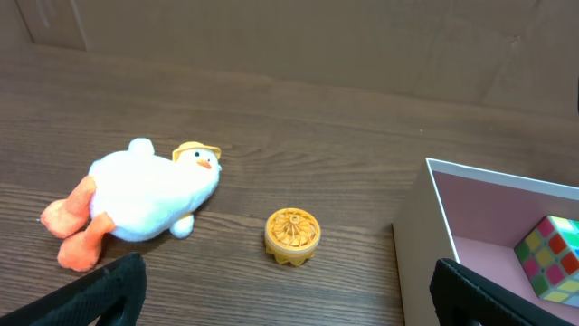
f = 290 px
Query: Tell me the distance from the viewpoint to the surface at <415, 87>. In mm, please. Tell me briefly.
Result: The surface at <415, 87> has a depth from the camera of 590 mm.
Query: depth of the surface at <334, 289>
In mm, please. Tell me briefly.
Result: The distance between the lens and the surface at <334, 289> is 257 mm.
Query: Along the viewing direction, how far away is the surface at <145, 208> in mm? Tell me briefly.
Result: The range from the camera to the surface at <145, 208> is 236 mm.
Query: Verify: the surface at <548, 75> has smaller depth from the camera than the surface at <20, 250>.
Result: no
Query: Does the surface at <185, 166> appear deeper in the image than the surface at <545, 49>?
Result: no
